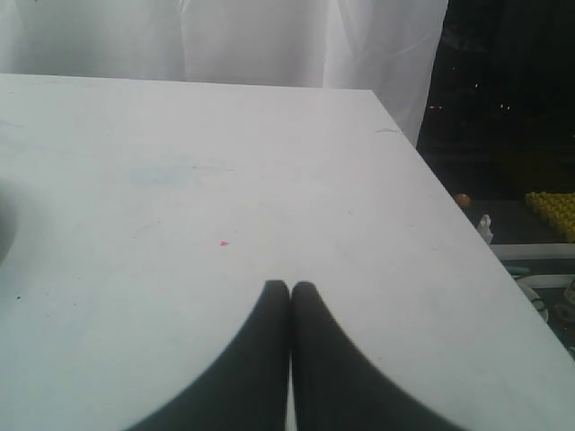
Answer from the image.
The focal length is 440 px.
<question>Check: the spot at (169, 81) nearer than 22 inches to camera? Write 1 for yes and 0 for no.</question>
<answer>0</answer>
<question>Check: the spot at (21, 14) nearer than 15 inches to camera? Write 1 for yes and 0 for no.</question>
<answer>0</answer>
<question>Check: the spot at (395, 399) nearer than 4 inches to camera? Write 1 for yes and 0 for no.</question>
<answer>1</answer>
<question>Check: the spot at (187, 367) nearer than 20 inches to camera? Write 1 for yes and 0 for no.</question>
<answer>1</answer>
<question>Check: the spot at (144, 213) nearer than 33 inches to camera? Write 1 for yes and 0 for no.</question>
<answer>1</answer>
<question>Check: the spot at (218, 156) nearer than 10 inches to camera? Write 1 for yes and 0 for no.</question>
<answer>0</answer>
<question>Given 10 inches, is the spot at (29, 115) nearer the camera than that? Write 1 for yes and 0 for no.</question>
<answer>0</answer>
